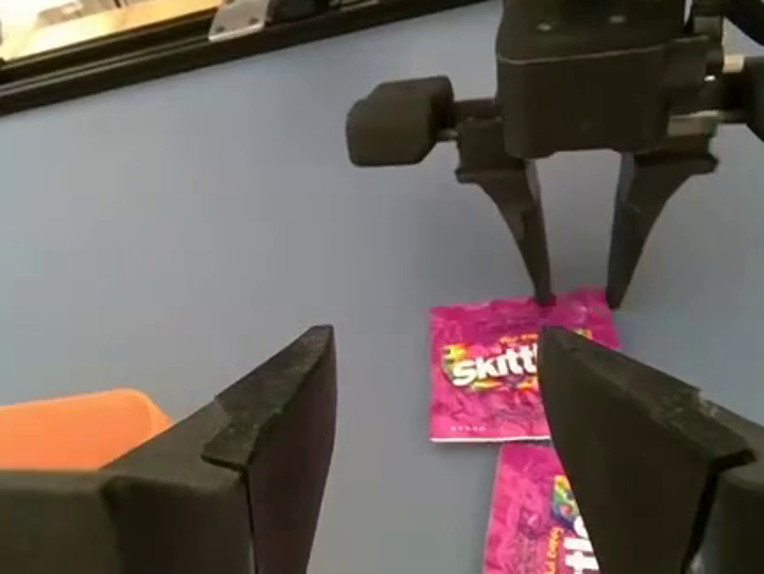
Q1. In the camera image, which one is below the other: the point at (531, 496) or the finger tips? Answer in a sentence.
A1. The point at (531, 496) appears below the finger tips in the camera image.

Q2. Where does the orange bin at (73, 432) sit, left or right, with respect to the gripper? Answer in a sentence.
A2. From the hand's current position, the orange bin at (73, 432) is to the left.

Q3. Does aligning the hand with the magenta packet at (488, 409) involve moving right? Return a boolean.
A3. true

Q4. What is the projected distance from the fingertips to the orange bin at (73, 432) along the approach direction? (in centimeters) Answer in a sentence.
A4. Ignoring sideways offset, the orange bin at (73, 432) is ahead of the fingertips along the tool axis by 8.8 centimeters.

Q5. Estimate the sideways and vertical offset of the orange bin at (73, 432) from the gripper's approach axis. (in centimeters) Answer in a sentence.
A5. To line the gripper up with the orange bin at (73, 432) in its own frame, it should move 13.2 centimeters to the left and 8.2 centimeters down.

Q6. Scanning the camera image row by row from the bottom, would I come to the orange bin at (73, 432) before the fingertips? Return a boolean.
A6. True.

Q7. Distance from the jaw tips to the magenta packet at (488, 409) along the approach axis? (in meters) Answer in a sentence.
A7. Projected onto the approach axis, the distance from the fingertips to the magenta packet at (488, 409) comes to 0.107 meters.

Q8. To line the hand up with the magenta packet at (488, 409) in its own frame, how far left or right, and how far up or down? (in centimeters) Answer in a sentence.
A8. The in-plane displacement from the gripper axis to the magenta packet at (488, 409) amounts to 3.3 centimeters to the right and 8.4 centimeters down.

